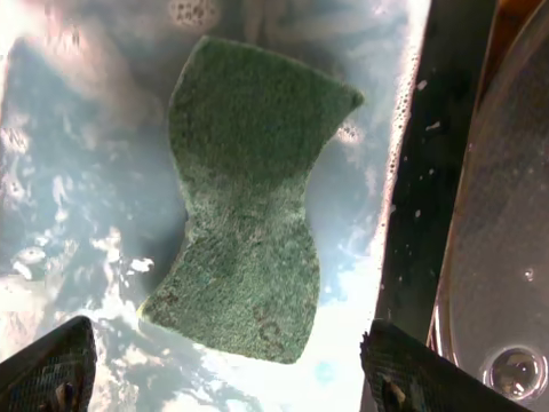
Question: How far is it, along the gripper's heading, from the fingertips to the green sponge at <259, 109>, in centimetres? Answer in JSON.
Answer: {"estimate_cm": 6.3}

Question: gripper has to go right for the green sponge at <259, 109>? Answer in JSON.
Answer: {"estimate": true}

